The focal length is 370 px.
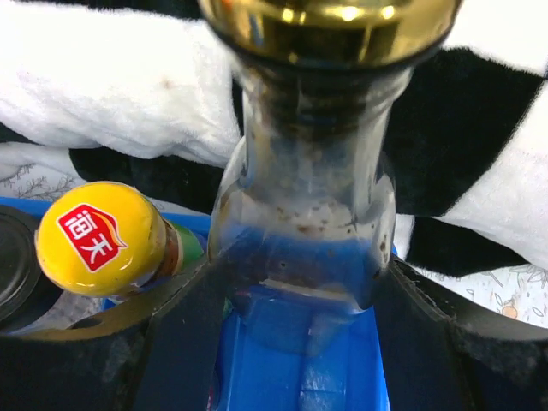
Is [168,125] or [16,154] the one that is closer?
[168,125]

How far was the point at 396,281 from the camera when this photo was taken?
102 millimetres

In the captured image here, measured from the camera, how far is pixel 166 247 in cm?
12.2

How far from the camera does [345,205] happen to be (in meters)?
0.091

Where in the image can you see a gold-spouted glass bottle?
(302, 197)

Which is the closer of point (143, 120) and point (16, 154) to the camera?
point (143, 120)

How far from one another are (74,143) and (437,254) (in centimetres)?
27.8

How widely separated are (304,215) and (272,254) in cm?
2.0

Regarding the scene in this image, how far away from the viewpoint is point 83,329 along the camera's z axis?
73 mm

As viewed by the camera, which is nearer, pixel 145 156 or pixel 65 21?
pixel 65 21

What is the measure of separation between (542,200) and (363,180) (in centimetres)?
17.2

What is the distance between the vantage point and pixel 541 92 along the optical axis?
165mm

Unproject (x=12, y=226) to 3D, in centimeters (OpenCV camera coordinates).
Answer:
(-12.7, 1.0, 18.8)

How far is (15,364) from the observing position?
0.149ft

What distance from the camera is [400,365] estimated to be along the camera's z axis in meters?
0.097

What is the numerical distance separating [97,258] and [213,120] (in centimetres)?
13.0

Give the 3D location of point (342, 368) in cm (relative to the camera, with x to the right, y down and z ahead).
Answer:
(5.1, 12.1, 26.9)

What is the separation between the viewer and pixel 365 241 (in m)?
0.102
